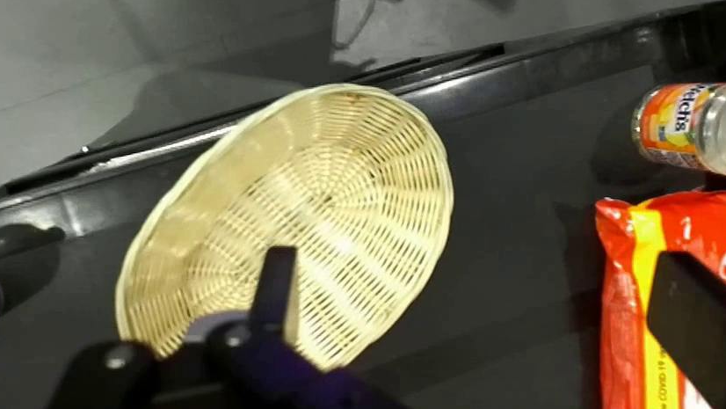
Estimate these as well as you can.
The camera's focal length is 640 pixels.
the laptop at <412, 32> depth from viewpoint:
Can't see any laptop
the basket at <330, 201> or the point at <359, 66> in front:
The basket at <330, 201>
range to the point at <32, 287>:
17 inches
